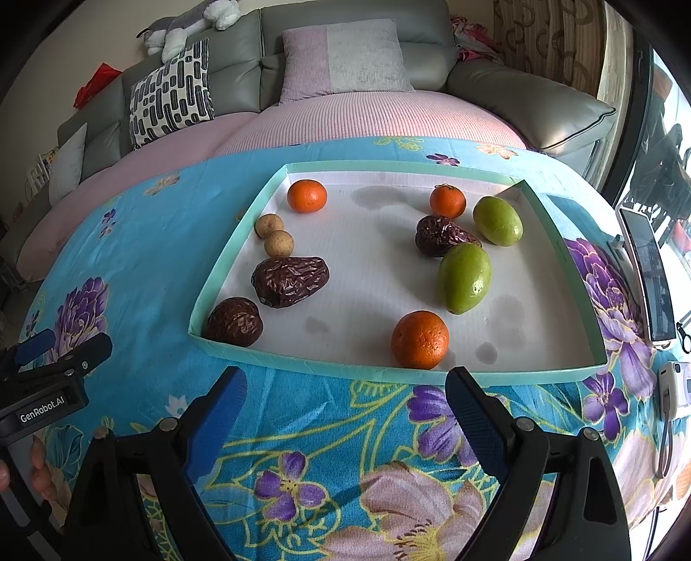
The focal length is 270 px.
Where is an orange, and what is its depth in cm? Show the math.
Location: (421, 334)
Edges: (417, 368), (422, 310)
Size in pixels = sqrt((422 - 417)^2 + (368 - 310)^2) = 58 px
Actual size ≈ 3.2 cm
Depth = focal length * actual size / size in pixels = 270 * 3.2 / 58 = 14.9 cm
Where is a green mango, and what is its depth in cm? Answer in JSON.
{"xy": [464, 275], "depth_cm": 15.8}
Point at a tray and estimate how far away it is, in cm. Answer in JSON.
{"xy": [534, 330], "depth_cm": 16.1}
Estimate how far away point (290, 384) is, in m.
0.161
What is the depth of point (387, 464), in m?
0.123
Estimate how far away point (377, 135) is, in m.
0.386
